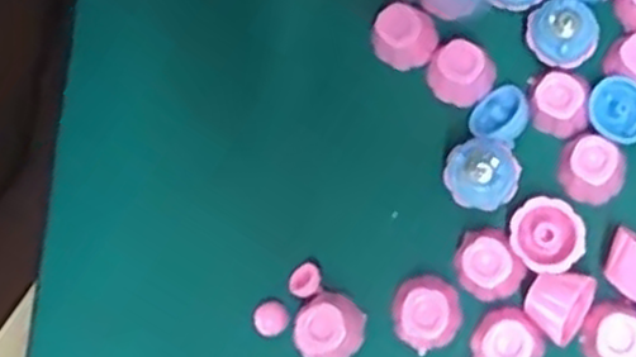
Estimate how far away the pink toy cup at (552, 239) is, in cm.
26.8
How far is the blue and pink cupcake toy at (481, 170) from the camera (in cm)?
26.8
